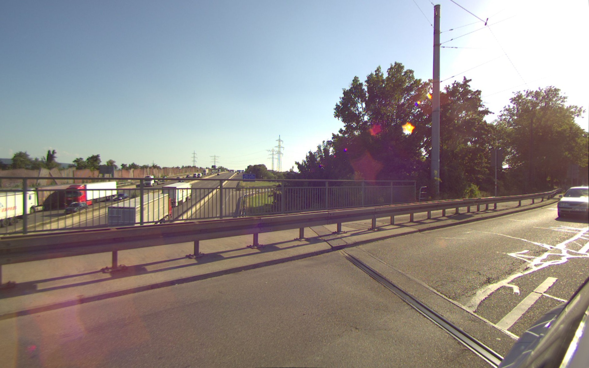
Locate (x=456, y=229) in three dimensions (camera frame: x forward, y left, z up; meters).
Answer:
(9.61, -5.22, -1.50)

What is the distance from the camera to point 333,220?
7.54 m

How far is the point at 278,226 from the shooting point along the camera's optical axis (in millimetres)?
6411

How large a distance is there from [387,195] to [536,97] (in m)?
54.4

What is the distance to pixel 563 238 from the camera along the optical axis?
333 inches

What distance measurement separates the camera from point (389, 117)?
24791 millimetres

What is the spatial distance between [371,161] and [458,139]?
1208cm

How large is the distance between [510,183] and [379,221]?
31.8 m

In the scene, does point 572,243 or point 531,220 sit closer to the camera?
point 572,243

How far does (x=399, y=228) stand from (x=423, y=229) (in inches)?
33.9

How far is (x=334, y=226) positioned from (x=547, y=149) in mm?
58699

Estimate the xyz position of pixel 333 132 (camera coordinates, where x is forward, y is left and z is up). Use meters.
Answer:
(26.99, -3.78, 4.10)

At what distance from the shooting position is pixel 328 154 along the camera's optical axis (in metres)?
21.8

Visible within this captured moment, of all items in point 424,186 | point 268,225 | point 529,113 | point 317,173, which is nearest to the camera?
point 268,225

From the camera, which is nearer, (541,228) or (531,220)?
(541,228)

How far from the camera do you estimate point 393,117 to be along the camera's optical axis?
2463 centimetres

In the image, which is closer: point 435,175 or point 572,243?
point 572,243

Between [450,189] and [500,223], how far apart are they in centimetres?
1129

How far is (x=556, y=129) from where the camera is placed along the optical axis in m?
48.3

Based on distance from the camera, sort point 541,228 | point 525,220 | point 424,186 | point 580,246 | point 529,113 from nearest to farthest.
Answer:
point 580,246
point 541,228
point 525,220
point 424,186
point 529,113

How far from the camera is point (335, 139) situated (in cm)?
2678

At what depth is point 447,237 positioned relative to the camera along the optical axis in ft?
27.3

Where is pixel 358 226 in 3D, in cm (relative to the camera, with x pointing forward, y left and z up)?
(942, -211, -136)
